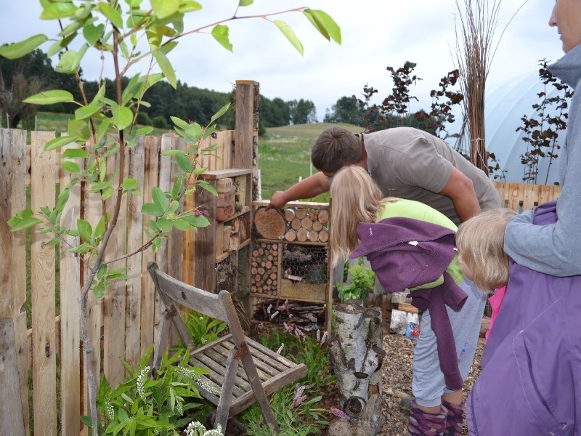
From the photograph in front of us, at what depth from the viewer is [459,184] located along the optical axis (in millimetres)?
2902

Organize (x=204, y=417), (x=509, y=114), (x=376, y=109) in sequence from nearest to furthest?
(x=204, y=417) < (x=376, y=109) < (x=509, y=114)

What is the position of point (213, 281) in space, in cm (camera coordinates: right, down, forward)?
(-56, 46, 367)

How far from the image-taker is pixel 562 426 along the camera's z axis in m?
1.39

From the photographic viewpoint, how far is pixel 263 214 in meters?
4.46

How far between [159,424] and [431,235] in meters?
1.56

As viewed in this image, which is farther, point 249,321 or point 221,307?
point 249,321

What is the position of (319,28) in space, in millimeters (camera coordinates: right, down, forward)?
(56, -372, 992)

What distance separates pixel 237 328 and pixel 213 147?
0.90 metres

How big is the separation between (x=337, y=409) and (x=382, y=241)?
1451 millimetres

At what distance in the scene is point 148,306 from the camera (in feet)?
10.5

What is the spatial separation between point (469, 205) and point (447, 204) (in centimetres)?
24

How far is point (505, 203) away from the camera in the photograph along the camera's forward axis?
21.1 ft

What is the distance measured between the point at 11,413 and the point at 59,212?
1.13 m

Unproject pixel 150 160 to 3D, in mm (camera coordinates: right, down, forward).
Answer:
(-841, -347, 3037)

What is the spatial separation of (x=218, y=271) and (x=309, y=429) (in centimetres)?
133

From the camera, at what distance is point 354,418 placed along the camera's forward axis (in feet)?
10.7

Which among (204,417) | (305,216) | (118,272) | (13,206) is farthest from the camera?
(305,216)

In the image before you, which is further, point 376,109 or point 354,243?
point 376,109

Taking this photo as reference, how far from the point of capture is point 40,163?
230cm

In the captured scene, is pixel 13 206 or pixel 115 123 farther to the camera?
pixel 13 206

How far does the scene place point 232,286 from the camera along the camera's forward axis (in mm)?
4184

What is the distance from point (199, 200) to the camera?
11.8 feet
